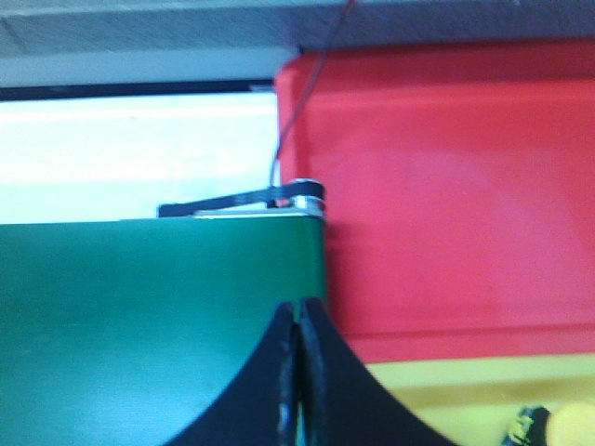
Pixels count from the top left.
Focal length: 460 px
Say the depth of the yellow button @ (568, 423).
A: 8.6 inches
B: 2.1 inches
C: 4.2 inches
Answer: A
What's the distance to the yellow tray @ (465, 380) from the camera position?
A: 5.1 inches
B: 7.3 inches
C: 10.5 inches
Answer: C
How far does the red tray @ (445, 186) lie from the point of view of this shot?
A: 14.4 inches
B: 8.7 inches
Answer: A
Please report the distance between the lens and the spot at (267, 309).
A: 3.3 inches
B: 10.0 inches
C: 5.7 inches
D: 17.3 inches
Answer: B
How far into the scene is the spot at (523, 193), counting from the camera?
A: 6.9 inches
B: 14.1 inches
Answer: B
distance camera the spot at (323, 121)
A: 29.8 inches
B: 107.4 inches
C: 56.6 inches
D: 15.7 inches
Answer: D
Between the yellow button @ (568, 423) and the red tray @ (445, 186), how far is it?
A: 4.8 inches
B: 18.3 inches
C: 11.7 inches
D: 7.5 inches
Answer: D
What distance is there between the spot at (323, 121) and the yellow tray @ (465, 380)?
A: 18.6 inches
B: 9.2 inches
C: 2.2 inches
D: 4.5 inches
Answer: B
